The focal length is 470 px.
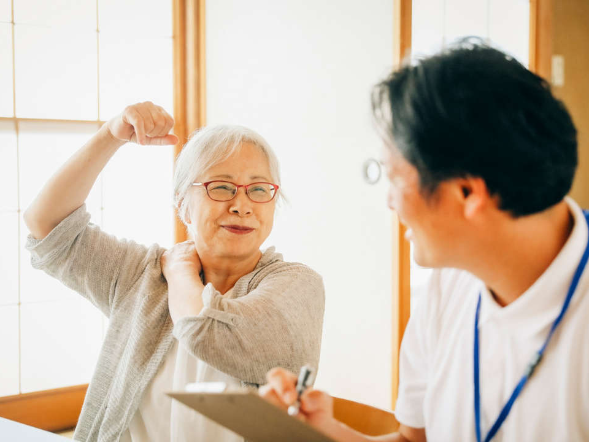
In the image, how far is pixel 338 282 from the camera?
2.74 meters

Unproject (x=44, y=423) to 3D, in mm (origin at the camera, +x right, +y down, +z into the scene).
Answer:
(-1276, 1035, 2422)

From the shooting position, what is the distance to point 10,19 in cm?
233

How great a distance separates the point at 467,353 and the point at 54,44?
246 centimetres

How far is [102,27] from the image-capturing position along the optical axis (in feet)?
8.25

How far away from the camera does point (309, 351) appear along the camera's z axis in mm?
1179

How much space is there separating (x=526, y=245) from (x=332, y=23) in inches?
87.3

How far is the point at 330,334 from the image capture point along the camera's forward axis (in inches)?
110

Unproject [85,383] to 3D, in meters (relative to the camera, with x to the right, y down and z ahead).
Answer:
(-1.13, 0.88, 2.56)

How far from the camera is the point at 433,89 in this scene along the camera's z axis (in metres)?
0.68

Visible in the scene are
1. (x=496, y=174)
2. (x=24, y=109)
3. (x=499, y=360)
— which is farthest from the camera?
(x=24, y=109)

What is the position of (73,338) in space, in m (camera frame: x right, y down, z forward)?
(-1.19, 0.64, 2.57)

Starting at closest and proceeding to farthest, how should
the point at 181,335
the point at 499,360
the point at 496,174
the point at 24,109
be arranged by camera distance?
the point at 496,174 < the point at 499,360 < the point at 181,335 < the point at 24,109

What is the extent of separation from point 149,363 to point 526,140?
1.06 m

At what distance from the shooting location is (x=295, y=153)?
2785 mm

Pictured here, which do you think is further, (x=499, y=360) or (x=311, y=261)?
(x=311, y=261)

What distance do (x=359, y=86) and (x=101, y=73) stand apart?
1.39 m

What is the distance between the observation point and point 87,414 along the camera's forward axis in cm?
133

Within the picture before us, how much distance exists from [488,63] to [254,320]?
2.38ft

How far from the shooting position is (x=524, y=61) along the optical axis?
2919 millimetres

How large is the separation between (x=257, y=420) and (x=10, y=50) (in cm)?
240

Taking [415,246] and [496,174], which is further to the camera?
[415,246]

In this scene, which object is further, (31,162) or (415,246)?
(31,162)
